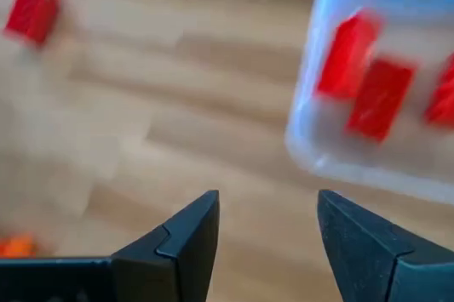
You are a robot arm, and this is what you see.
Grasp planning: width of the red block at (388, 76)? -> 33 millimetres.
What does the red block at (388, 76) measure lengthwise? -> 62 millimetres.
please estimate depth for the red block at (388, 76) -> 212 millimetres.
